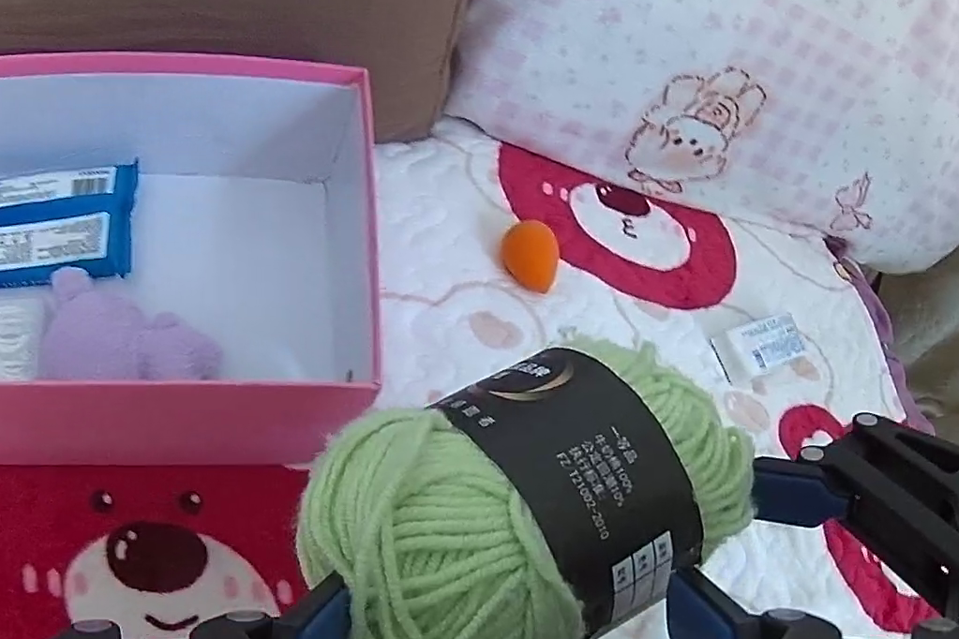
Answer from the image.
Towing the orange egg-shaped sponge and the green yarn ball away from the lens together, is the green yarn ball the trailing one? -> Yes.
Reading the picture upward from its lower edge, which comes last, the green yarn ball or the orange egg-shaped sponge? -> The orange egg-shaped sponge.
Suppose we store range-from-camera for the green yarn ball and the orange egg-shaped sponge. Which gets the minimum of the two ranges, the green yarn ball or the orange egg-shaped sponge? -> The green yarn ball.
